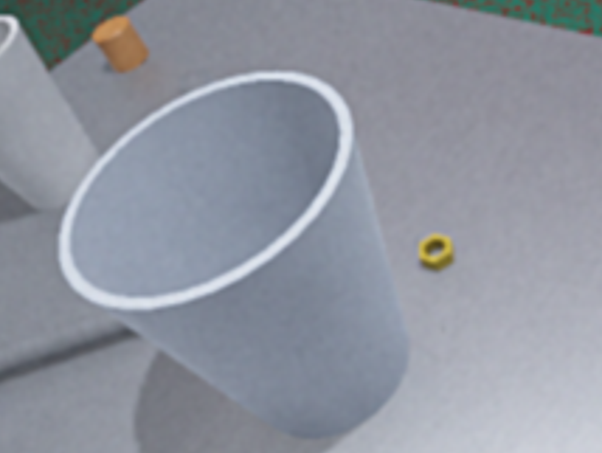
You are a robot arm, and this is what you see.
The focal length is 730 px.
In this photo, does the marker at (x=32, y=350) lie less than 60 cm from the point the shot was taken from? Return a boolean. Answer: true
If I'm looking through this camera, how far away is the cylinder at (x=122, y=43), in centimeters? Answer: 49.4 cm
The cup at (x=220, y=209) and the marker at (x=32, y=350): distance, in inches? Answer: 5.0 in
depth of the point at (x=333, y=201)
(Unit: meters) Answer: 0.186 m
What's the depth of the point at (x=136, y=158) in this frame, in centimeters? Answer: 24.5 cm
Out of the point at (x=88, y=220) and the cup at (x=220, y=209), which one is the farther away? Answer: the cup at (x=220, y=209)
